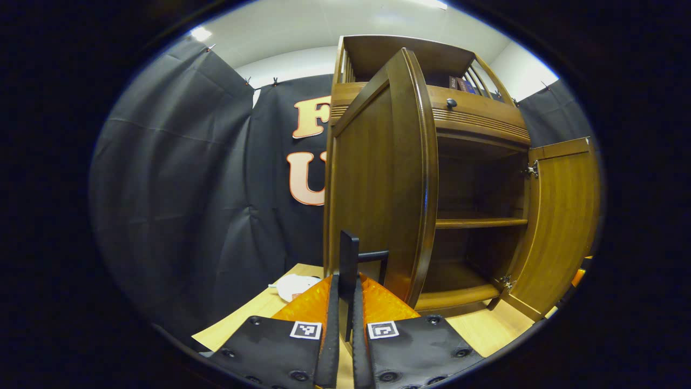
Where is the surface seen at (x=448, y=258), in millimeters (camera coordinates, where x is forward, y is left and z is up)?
(668, -497, -330)

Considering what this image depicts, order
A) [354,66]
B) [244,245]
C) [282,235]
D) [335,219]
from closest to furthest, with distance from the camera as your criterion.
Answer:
[335,219]
[354,66]
[244,245]
[282,235]

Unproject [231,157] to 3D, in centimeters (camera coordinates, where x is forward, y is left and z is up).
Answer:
(78.8, 62.7, 25.1)

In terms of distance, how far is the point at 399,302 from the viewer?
0.279 feet

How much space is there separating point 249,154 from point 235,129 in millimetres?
202

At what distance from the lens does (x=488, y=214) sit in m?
0.43

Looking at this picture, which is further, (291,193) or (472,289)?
(291,193)

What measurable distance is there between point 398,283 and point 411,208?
0.07 metres

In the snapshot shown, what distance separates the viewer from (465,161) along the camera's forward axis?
0.61m

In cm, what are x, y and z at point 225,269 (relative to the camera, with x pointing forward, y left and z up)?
(68.7, 63.2, -43.5)

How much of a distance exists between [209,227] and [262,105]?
924mm

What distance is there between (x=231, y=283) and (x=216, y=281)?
3.88 inches

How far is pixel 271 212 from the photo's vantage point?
959 mm

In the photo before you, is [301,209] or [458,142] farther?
[301,209]

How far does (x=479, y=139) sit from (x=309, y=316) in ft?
1.56

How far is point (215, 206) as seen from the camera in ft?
2.29

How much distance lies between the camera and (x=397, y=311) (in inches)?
2.92

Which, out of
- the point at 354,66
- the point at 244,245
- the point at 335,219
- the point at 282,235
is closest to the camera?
the point at 335,219

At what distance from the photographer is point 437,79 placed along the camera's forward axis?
58.7 cm

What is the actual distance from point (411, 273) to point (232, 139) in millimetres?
1059

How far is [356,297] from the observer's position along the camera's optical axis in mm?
93

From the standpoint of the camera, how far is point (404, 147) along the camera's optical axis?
0.13 meters

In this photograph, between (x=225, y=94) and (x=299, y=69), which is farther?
(x=299, y=69)
